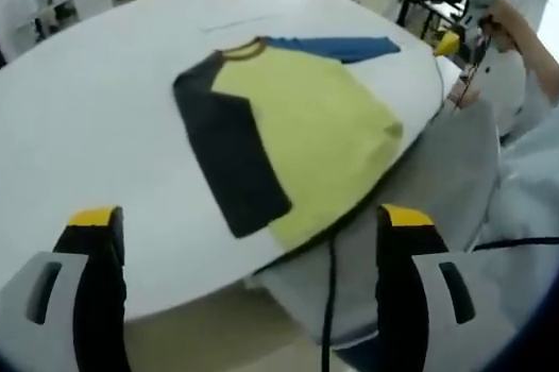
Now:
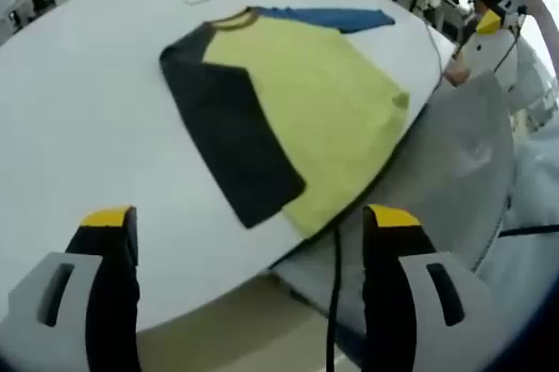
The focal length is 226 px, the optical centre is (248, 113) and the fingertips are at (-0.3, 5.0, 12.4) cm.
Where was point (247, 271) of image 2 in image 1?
[232, 275]
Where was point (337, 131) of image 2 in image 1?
[327, 158]
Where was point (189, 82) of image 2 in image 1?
[197, 108]
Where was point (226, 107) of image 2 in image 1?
[228, 133]
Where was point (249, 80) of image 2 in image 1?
[250, 109]
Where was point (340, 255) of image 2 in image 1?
[335, 265]
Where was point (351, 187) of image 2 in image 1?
[334, 209]
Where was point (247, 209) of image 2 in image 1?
[238, 222]
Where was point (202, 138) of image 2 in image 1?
[205, 159]
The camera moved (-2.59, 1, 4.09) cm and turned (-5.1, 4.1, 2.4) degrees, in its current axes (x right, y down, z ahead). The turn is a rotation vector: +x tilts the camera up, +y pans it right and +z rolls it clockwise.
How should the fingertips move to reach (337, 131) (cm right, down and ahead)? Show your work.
Same point in image 1: (327, 158)
Lens distortion: small
Corrected for the turn = (327, 158) rotated by (5.1, -4.1, -2.4) degrees = (310, 134)
Disparity in x = 310 - 337 = -27 px
Pixels from centre = 310 - 248 = 62 px
Depth = (focal length * move right - pixels from centre * move ahead) / disparity = (226 * (-2.59) - 62 * 4.09) / (-27) = (-585.34 - 253.58) / (-27) = -838.92 / (-27) = 31.1 cm
Right of the camera ~ 13.0 cm
Down from the camera ~ 2.5 cm
Offset = (right, down, depth) - fingertips = (13.0, 2.5, 31.1) - (-0.3, 5.0, 12.4) = (13.3, -2.5, 18.7) cm
If I closed now, would that point be between the fingertips? no
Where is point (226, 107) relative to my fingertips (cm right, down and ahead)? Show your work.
Same point in image 1: (228, 133)
Lens distortion: small
Corrected for the turn = (228, 133) rotated by (5.1, -4.1, -2.4) degrees = (212, 114)
Disparity in x = 212 - 226 = -14 px
Pixels from centre = 212 - 248 = -36 px
Depth = (focal length * move right - pixels from centre * move ahead) / disparity = (226 * (-2.59) - (-36) * 4.09) / (-14) = (-585.34 - (-147.24)) / (-14) = -438.1 / (-14) = 31.3 cm
Right of the camera = (x - centre x) * depth / focal length = (226 - 248) * 31.3 / 226 = -3.0 cm
Down from the camera = (y - centre y) * depth / focal length = (107 - 113) * 31.3 / 226 = -0.8 cm
Offset = (right, down, depth) - fingertips = (-3.0, -0.8, 31.3) - (-0.3, 5.0, 12.4) = (-2.7, -5.8, 18.9) cm
If I closed now, would that point be between the fingertips? no
